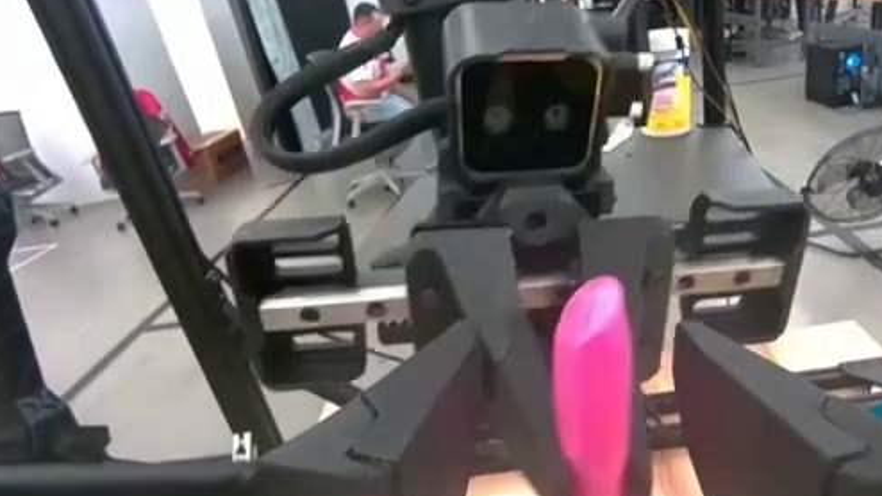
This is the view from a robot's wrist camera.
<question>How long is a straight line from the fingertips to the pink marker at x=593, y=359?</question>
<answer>0.2 inches</answer>
